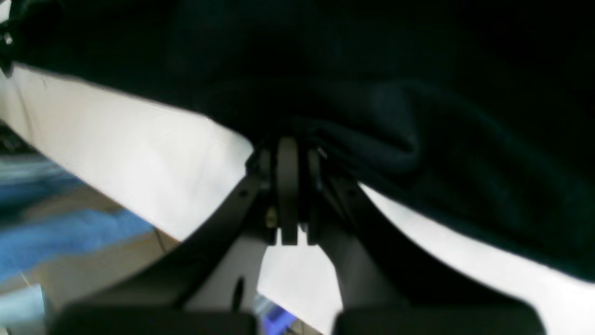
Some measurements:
Seen from the camera, the surface at (391,318) lies at a depth of 3.8 centimetres.
